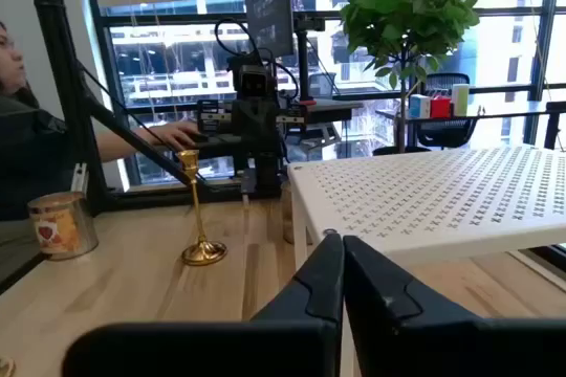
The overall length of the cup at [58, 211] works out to 4.2 in.
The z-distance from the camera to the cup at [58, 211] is 19.8 in.
